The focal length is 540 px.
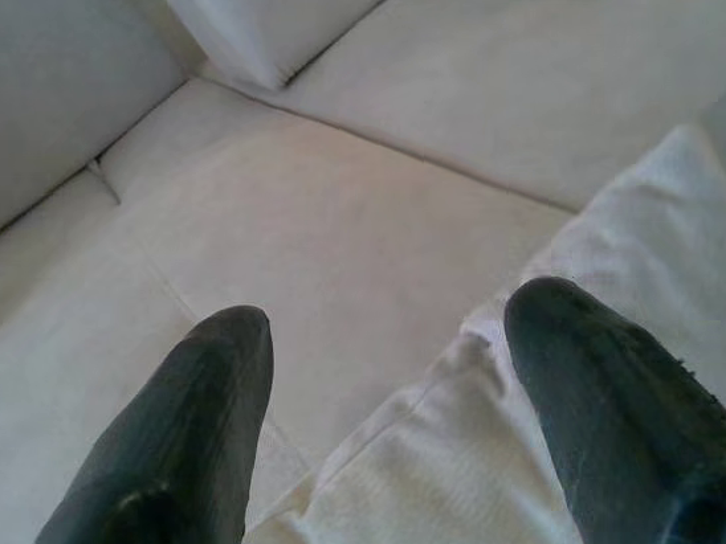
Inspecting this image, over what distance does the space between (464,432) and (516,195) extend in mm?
316

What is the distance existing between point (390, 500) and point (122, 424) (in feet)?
0.524

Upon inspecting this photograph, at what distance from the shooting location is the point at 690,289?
23.6 centimetres

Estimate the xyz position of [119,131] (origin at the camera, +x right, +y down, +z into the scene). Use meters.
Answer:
(-0.467, -0.269, 1.010)

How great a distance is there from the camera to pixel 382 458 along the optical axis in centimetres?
21.3

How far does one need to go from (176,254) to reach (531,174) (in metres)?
0.411

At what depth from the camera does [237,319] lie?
91 millimetres

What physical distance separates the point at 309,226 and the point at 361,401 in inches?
9.08

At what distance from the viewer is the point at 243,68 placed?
2.759 ft

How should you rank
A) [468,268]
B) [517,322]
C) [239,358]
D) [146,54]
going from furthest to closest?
[146,54] → [468,268] → [517,322] → [239,358]

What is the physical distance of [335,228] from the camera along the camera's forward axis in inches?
21.19

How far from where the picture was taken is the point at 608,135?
476mm

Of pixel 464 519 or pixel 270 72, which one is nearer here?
pixel 464 519

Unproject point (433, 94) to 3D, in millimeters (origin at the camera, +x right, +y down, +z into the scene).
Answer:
(85, -214, 648)

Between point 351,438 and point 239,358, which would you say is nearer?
point 239,358

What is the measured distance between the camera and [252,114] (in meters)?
0.839

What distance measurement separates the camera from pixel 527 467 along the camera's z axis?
204 mm

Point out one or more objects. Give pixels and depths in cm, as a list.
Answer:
- pillow [485,469]: 20.4 cm
- sofa seat [311,245]: 53.6 cm
